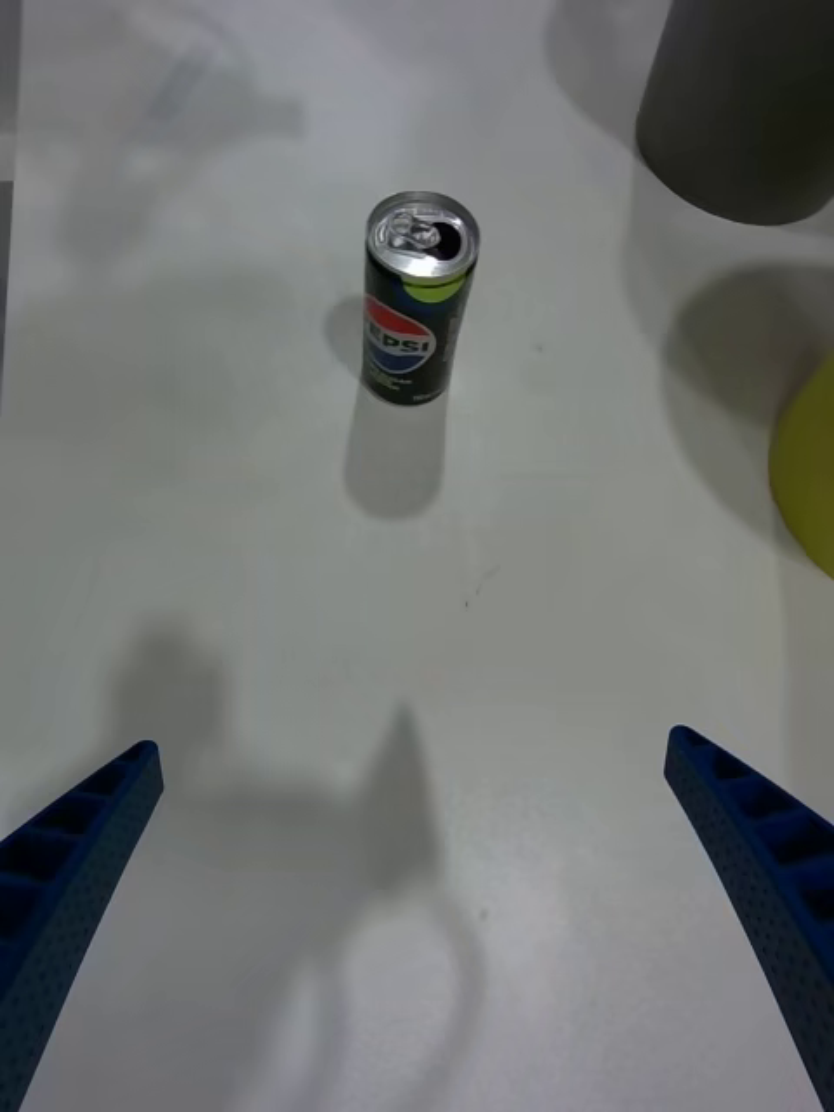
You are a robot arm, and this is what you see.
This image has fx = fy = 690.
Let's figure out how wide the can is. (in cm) 4.7
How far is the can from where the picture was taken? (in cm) 29.7
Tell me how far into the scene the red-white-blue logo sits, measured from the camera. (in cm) 33.5
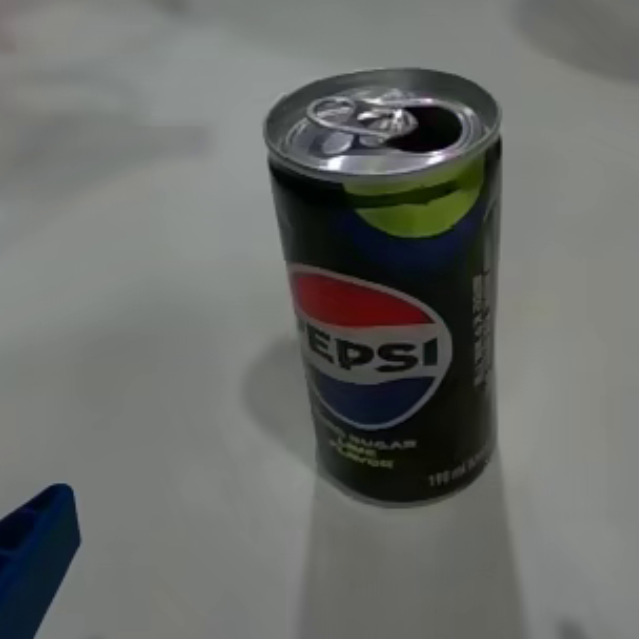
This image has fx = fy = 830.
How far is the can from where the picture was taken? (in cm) 16.5
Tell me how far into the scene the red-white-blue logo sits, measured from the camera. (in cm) 18.7
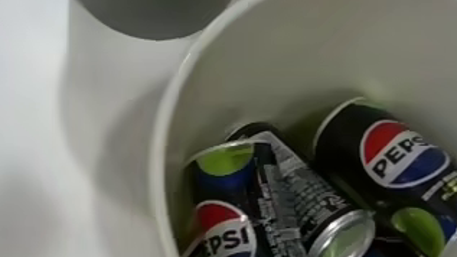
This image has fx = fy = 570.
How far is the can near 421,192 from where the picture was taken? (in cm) 30.2
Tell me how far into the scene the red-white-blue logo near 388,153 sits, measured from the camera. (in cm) 31.7
